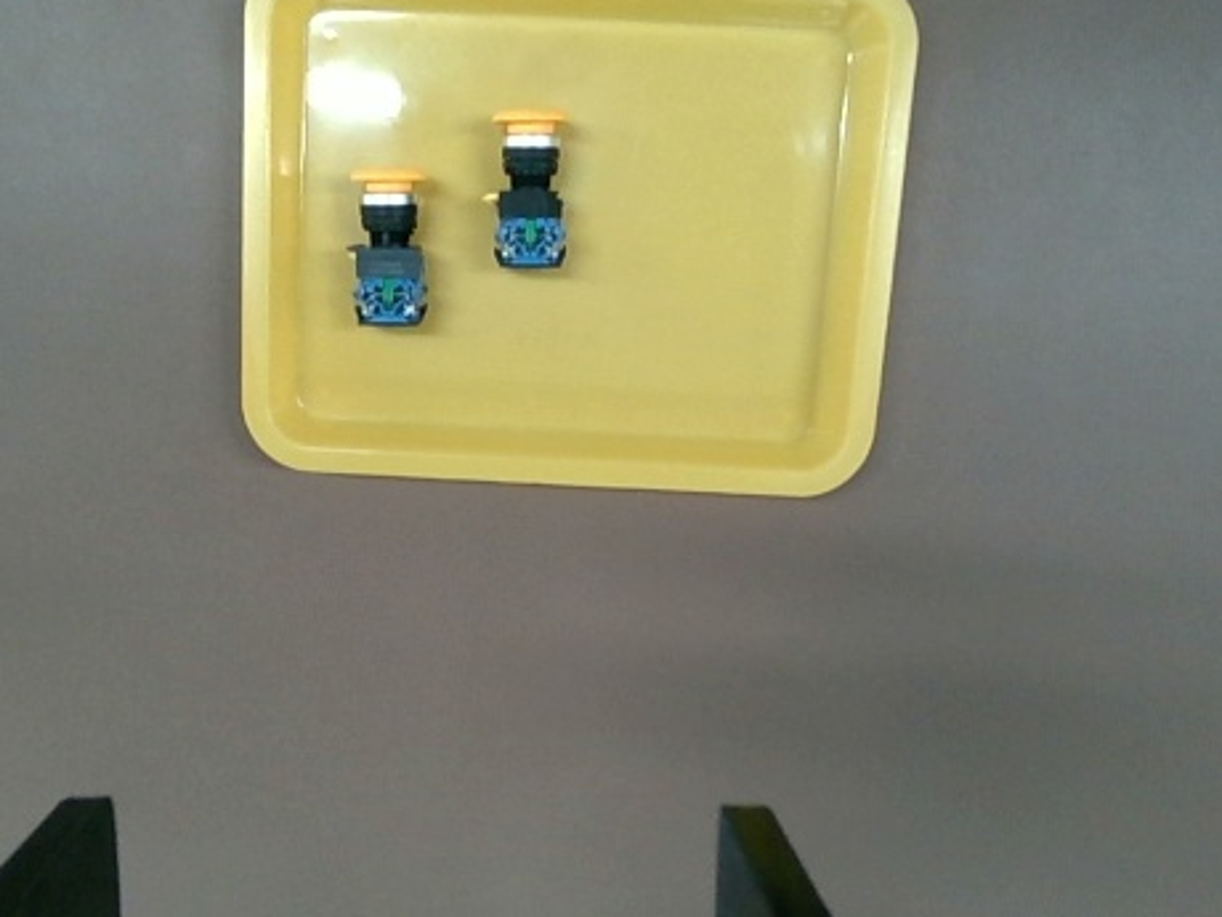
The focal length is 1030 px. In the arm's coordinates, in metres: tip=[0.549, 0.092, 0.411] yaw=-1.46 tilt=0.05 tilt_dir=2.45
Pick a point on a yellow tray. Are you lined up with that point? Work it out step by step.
Yellow tray: pixel (697, 349)
Spot straight below the gripper: (495, 452)
Error right in the picture ≈ 0.111 m
Error up in the picture ≈ 0.053 m
Picture right, in the arm's axes = (cos(yaw), sin(yaw)) = (cos(-1.46), sin(-1.46)) = (0.111, -0.994)
Picture up, in the arm's axes = (-sin(yaw), cos(yaw)) = (0.994, 0.111)
Move = error right × picture right + error up × picture up = 0.111 × (0.111, -0.994) + 0.053 × (0.994, 0.111) = (0.065, -0.104) m
Target = tip + move = (0.549, 0.092) + (0.065, -0.104) = (0.614, -0.012) m
Length of the move = √(0.065² + (-0.104)²) = 0.123 m
Lined up (within 0.02 m)? 0.123 ≥ 0.02, so no
